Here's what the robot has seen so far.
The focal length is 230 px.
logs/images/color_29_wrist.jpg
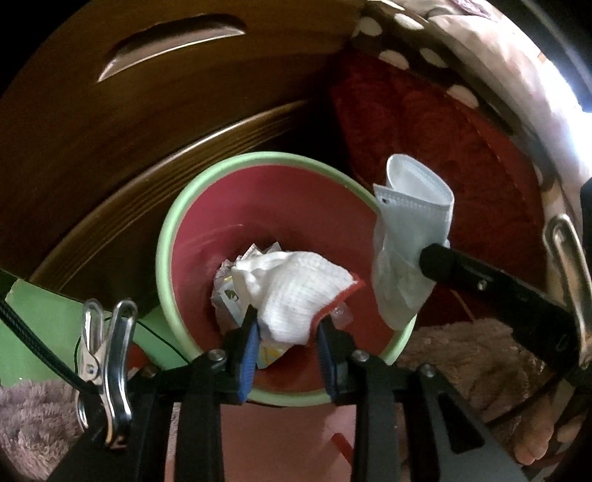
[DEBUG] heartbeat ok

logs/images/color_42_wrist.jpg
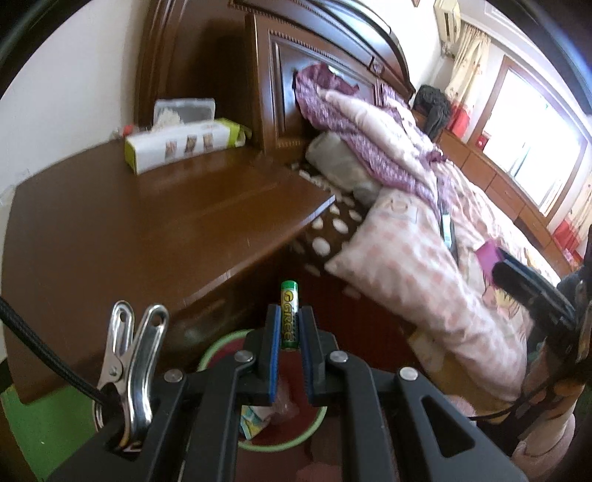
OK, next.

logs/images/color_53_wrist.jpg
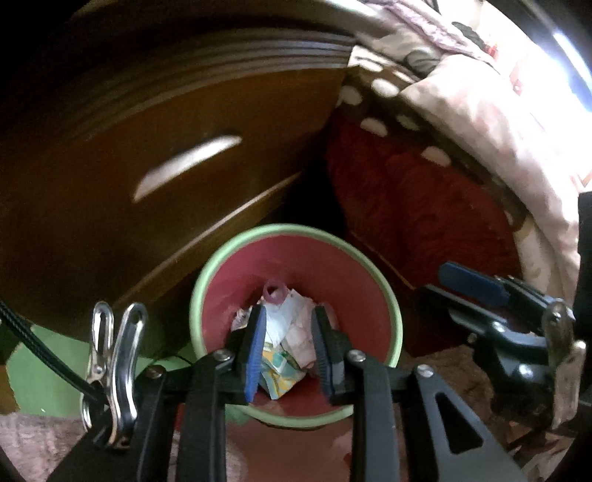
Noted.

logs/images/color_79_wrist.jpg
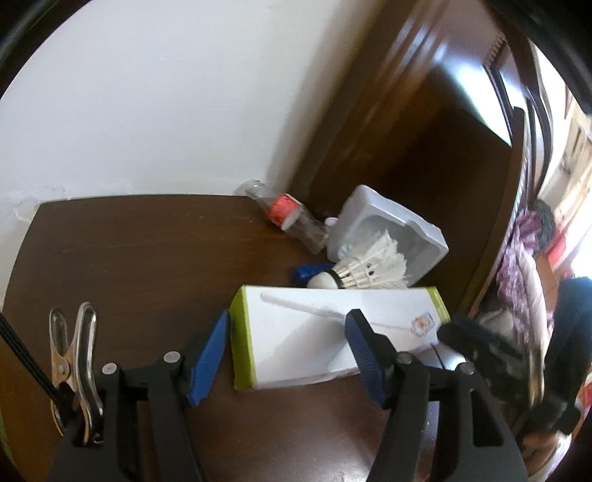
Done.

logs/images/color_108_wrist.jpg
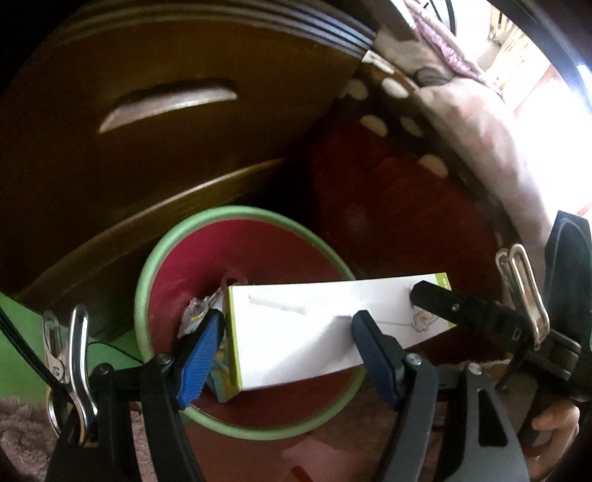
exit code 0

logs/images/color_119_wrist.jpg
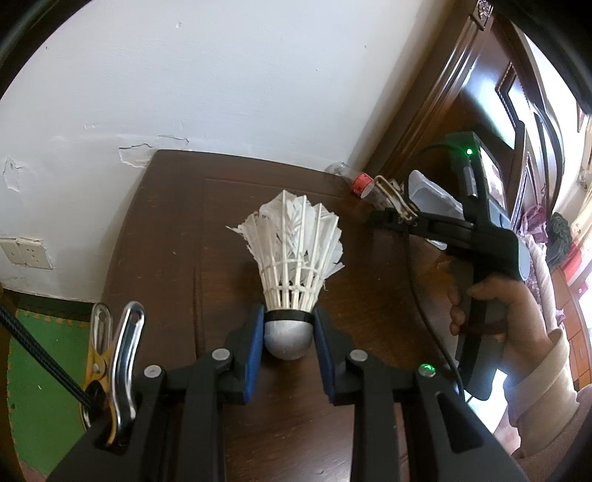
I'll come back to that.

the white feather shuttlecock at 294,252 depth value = 11 centimeters
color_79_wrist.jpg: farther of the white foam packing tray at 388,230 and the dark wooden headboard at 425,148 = the dark wooden headboard
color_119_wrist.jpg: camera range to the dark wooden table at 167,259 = 14 centimeters
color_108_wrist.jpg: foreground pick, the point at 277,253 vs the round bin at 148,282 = the round bin at 148,282
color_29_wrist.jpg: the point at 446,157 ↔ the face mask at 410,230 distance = 17 centimeters
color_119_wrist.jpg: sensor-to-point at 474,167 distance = 12 centimeters
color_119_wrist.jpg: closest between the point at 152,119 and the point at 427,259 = the point at 152,119
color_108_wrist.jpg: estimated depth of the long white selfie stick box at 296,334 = 11 centimeters
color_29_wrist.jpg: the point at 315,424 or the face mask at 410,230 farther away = the point at 315,424
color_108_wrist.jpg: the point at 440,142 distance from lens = 17 centimeters
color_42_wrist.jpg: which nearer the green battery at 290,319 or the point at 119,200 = the green battery at 290,319
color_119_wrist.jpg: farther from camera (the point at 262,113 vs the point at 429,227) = the point at 262,113
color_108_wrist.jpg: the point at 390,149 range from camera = 22 centimeters
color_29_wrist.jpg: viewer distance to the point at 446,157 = 19 centimeters
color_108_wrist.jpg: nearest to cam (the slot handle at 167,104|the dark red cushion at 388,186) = the slot handle
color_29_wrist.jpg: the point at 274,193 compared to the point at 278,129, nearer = the point at 278,129
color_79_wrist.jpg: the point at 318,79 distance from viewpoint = 16 centimeters
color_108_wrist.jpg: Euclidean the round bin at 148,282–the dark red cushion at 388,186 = 27 centimeters
